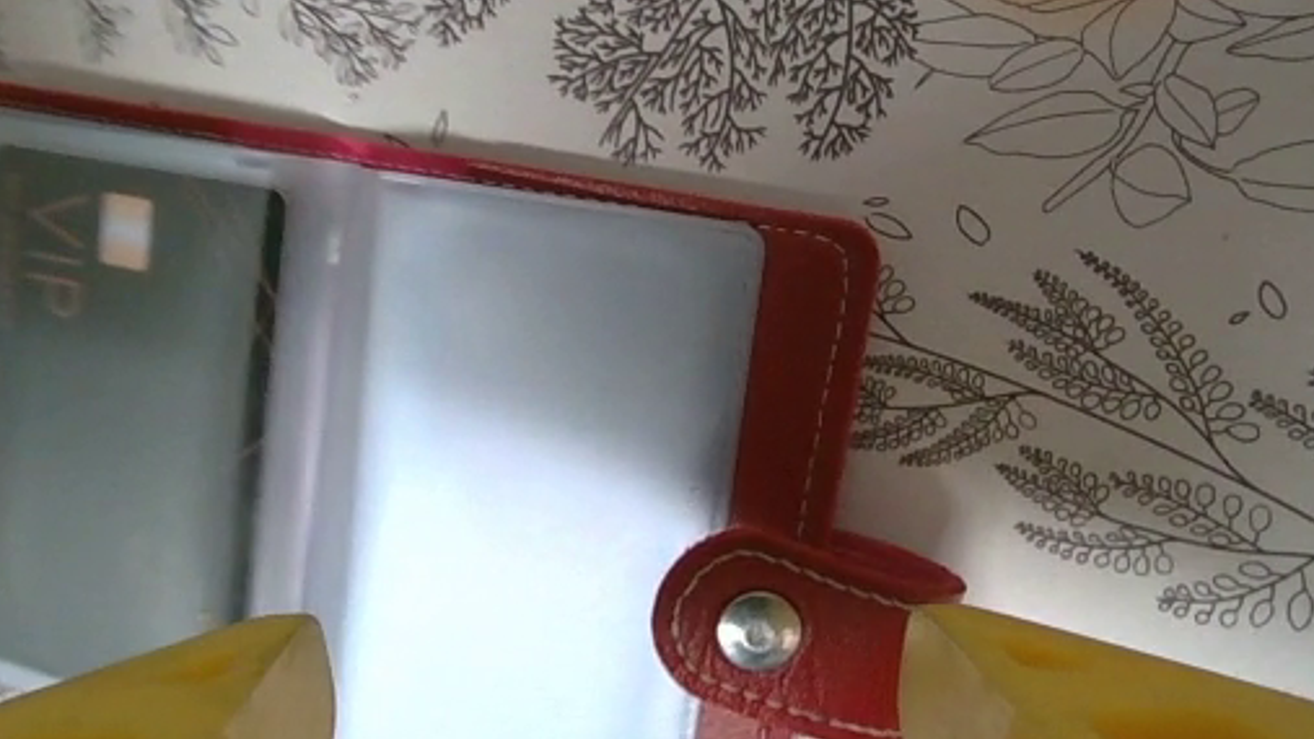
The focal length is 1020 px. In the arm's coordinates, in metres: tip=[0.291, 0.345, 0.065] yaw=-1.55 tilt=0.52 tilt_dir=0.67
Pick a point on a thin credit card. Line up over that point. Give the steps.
Thin credit card: pixel (133, 278)
Spot straight below the gripper: (703, 550)
Error right in the picture ≈ -0.088 m
Error up in the picture ≈ 0.035 m
Picture right, in the arm's axes = (cos(yaw), sin(yaw)) = (cos(-1.55), sin(-1.55)) = (0.021, -1.000)
Picture up, in the arm's axes = (-sin(yaw), cos(yaw)) = (1.000, 0.021)
Move = error right × picture right + error up × picture up = -0.088 × (0.021, -1.000) + 0.035 × (1.000, 0.021) = (0.033, 0.089) m
Goal = tip + move = (0.291, 0.345) + (0.033, 0.089) = (0.324, 0.434) m
Distance to move = √(0.033² + 0.089²) = 0.095 m
Lined up before moving (within 0.02 m)? 0.095 ≥ 0.02, so no
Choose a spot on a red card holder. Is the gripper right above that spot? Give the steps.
Red card holder: pixel (783, 576)
Spot straight below the gripper: (703, 550)
Error right in the picture ≈ 0.011 m
Error up in the picture ≈ -0.002 m
Picture right, in the arm's axes = (cos(yaw), sin(yaw)) = (cos(-1.55), sin(-1.55)) = (0.021, -1.000)
Picture up, in the arm's axes = (-sin(yaw), cos(yaw)) = (1.000, 0.021)
Move = error right × picture right + error up × picture up = 0.011 × (0.021, -1.000) + (-0.002) × (1.000, 0.021) = (-0.002, -0.011) m
Goal = tip + move = (0.291, 0.345) + (-0.002, -0.011) = (0.289, 0.334) m
Distance to move = √((-0.002)² + (-0.011)²) = 0.011 m
Lined up (within 0.02 m)? 0.011 < 0.02, so yes
